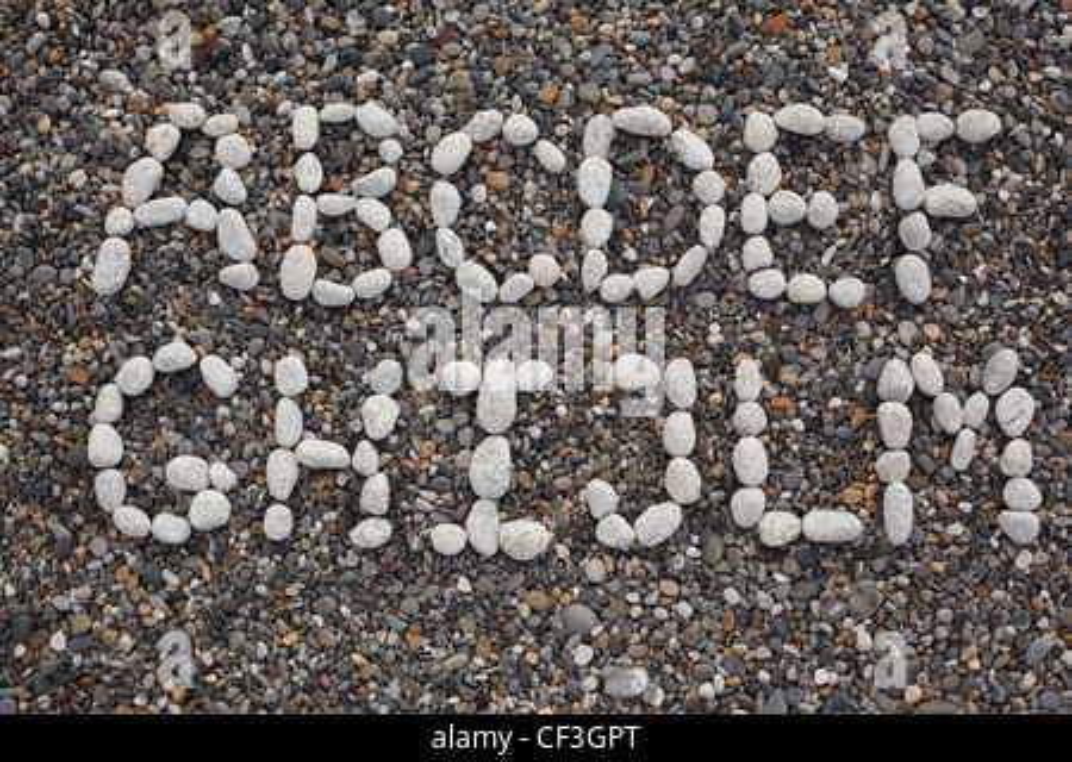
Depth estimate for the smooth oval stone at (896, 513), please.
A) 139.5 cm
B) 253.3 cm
A
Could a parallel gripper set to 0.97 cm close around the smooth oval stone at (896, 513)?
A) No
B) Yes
A
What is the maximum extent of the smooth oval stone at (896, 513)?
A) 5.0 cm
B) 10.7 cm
A
